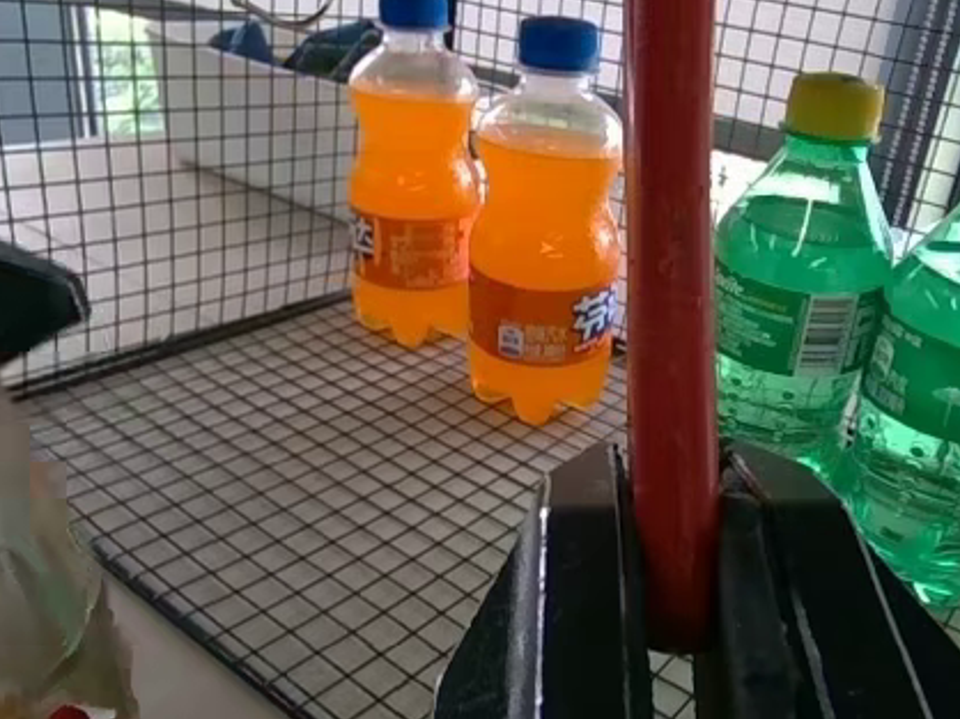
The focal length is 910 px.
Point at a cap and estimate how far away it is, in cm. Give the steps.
Position in the image: (834, 106)
Opposite edges: (787, 98), (880, 114)
Apparent span = √((880 − 787)² + (114 − 98)²) = 94 px
Real span ≈ 2.9 cm
Depth = focal length × real span ÷ apparent span = 910 × 2.9 ÷ 94 = 28.1 cm
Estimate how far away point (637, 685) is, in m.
0.061
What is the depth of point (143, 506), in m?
0.311
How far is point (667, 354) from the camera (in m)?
0.074
